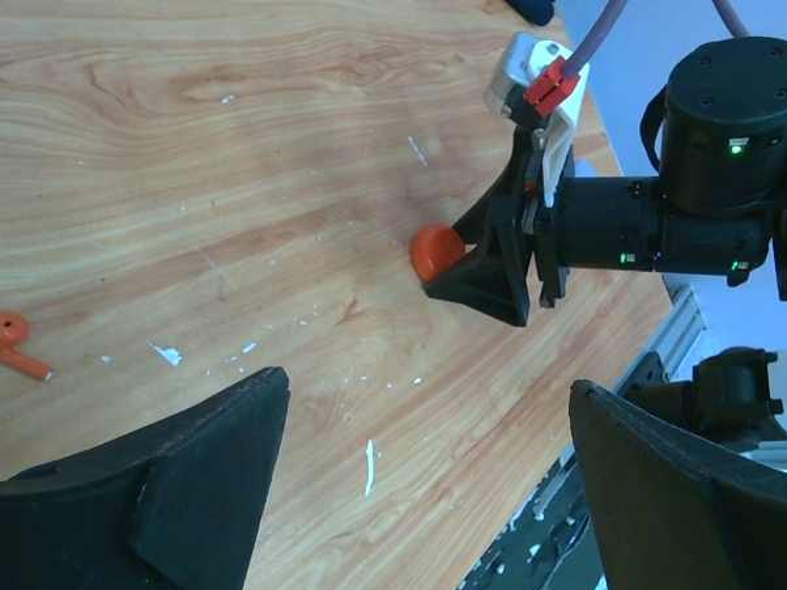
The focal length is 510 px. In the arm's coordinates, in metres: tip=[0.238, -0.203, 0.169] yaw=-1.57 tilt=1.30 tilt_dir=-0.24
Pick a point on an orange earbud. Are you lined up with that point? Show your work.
Orange earbud: at (13, 323)
Spot straight below the gripper: (221, 427)
Error right in the image: about -0.096 m
Error up in the image: about 0.032 m
Image right, in the arm's axes = (cos(yaw), sin(yaw)) = (cos(-1.57), sin(-1.57)) = (0.001, -1.000)
Image up, in the arm's axes = (-sin(yaw), cos(yaw)) = (1.000, 0.001)
Move = error right * image right + error up * image up = -0.096 * (0.001, -1.000) + 0.032 * (1.000, 0.001) = (0.032, 0.096) m
Goal = tip + move = (0.238, -0.203) + (0.032, 0.096) = (0.270, -0.107) m
Distance to move = sqrt(0.032^2 + 0.096^2) = 0.101 m
Lined up (within 0.02 m)? 0.101 >= 0.02, so no
